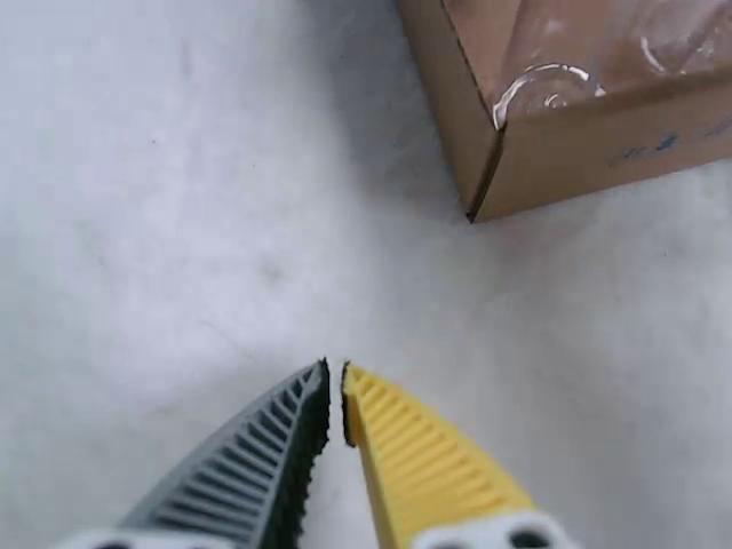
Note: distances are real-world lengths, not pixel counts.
- straight-line distance the point at column 668, row 340 to the point at column 38, row 389: 0.21 m
- distance from camera to the point at column 10, row 283: 0.18 m
- depth at the point at column 365, row 312: 0.17 m
- distance from the point at column 58, row 436 to the point at column 285, row 221: 0.10 m
- distance between the point at column 614, row 426 and the point at column 10, row 283: 0.21 m
- depth of the point at column 58, row 436: 0.17 m
- depth to the point at column 668, row 340: 0.16 m
- range to the point at column 38, row 389: 0.17 m
